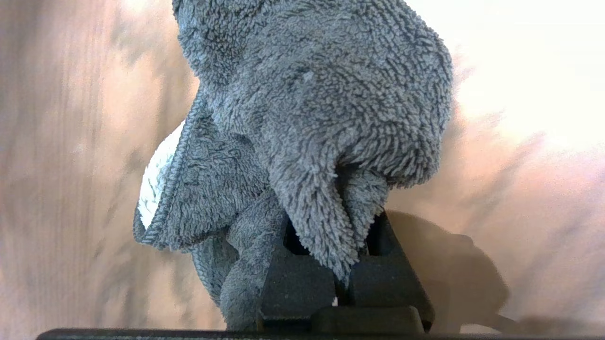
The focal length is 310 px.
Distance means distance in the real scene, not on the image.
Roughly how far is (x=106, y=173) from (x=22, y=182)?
0.081 m

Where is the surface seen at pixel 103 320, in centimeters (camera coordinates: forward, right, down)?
(23.9, -15.9, 11.7)

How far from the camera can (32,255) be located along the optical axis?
245 mm

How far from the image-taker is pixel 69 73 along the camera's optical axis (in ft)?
0.652

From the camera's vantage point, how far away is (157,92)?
18.7cm

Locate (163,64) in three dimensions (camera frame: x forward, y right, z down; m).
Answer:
(0.182, -0.084, -0.064)

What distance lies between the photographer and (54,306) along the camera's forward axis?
0.821 ft

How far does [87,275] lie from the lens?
23.4 cm

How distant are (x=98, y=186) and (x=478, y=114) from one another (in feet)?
0.771

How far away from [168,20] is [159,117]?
2.25 inches

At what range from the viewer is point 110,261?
0.738ft

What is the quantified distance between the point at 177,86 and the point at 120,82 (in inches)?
1.61

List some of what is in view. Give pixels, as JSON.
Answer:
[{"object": "cloth", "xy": [307, 117]}]

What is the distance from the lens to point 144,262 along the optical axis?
216 millimetres

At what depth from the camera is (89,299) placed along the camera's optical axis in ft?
0.783
